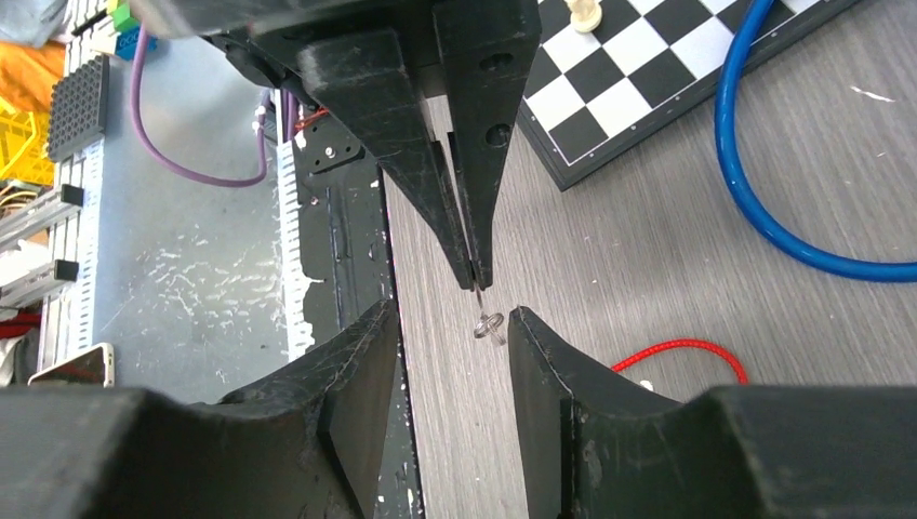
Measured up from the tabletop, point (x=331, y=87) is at 11 inches.
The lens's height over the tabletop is 14 inches.
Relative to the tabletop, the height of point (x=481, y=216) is 9 inches.
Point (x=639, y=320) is 0 inches above the tabletop.
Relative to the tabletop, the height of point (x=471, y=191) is 9 inches.
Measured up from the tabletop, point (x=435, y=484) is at 0 inches.
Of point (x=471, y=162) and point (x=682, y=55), point (x=471, y=162) is higher.
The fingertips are 9 inches off the tabletop.
